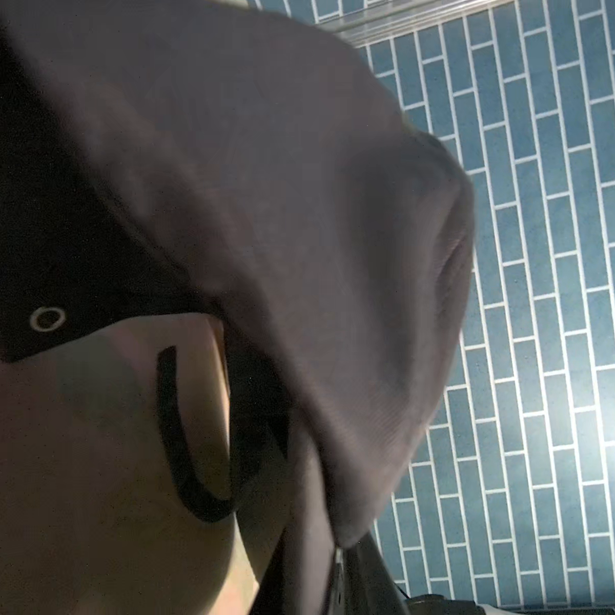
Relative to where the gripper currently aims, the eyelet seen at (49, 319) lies 69mm to the left and 51mm up.
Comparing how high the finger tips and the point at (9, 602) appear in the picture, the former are higher.
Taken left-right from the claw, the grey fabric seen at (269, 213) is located 11mm to the left.
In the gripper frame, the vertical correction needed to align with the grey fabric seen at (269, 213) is 76mm up.
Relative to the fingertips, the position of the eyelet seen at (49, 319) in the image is higher.
